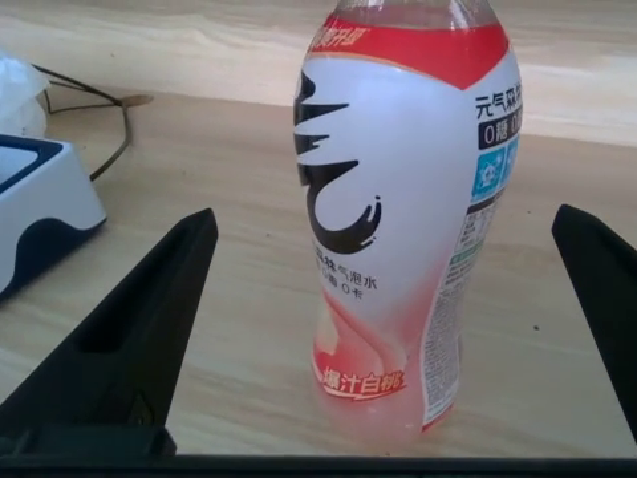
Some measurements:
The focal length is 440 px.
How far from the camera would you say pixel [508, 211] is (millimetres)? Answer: about 349 millimetres
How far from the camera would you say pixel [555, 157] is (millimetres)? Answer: about 416 millimetres
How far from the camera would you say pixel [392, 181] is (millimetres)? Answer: about 110 millimetres
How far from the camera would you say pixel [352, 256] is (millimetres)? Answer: about 130 millimetres
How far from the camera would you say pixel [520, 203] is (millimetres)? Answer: about 358 millimetres
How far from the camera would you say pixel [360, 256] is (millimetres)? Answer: about 128 millimetres
